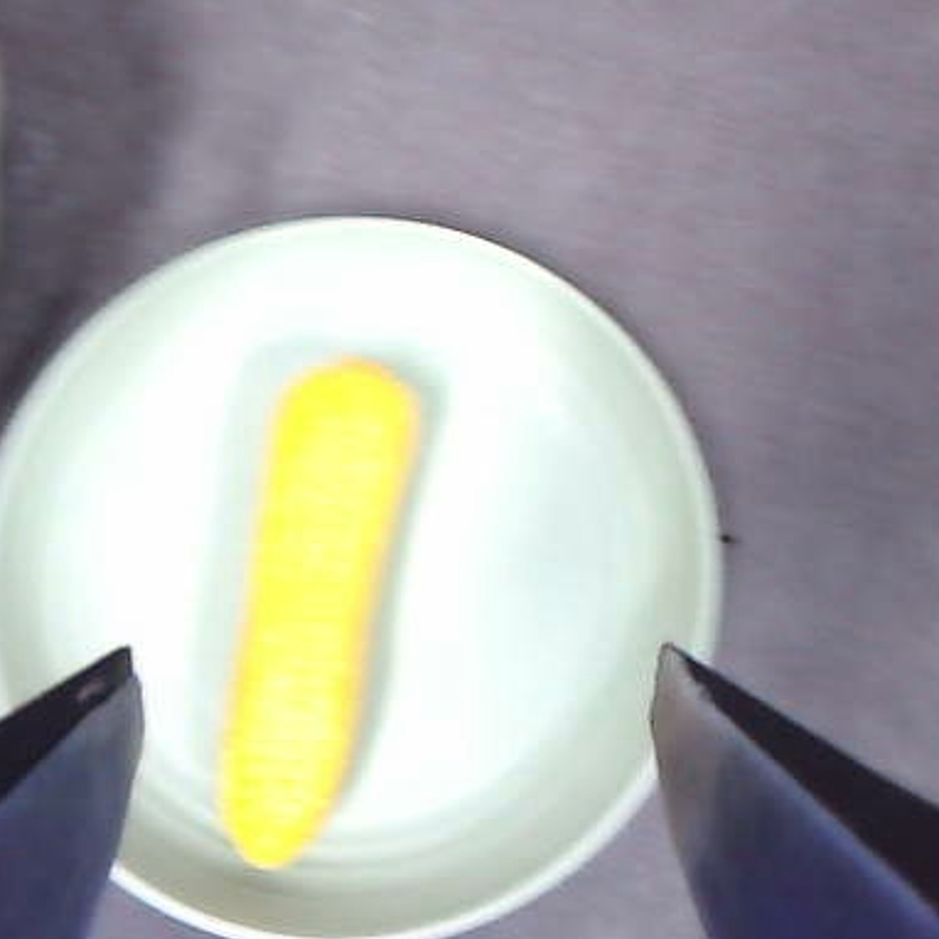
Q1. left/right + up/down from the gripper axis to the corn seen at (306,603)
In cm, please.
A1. Left by 2.4 centimeters and down by 6.4 centimeters.

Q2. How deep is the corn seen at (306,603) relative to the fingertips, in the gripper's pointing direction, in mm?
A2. 136 millimeters.

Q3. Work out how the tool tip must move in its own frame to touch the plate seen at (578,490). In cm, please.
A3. Right by 5.3 centimeters, down by 5.3 centimeters and forward by 18.5 centimeters.

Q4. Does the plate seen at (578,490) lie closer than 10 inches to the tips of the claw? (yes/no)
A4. Yes.

